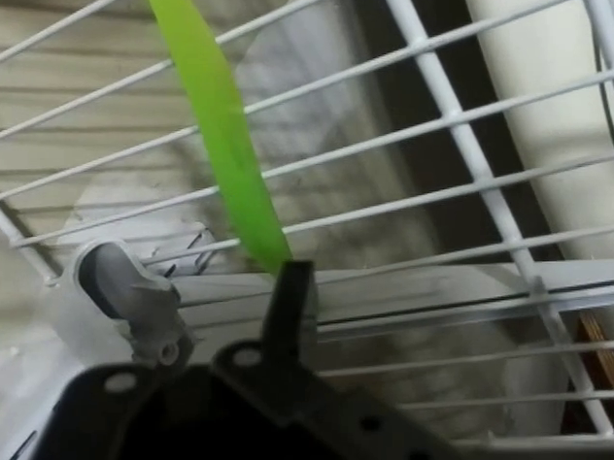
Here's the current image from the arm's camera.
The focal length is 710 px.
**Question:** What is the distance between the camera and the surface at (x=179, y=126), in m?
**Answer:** The depth is 0.505 m.

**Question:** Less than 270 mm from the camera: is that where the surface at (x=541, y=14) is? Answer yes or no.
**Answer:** no

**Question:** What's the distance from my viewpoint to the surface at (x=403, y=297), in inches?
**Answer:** It's roughly 11.2 in from the lens.

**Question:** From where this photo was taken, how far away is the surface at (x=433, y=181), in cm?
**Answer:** That's 77.9 cm.

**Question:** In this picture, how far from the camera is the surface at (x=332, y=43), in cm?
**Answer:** It's roughly 66.9 cm from the lens.

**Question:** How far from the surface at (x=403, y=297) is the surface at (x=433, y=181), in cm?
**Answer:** They're about 51.1 cm apart.

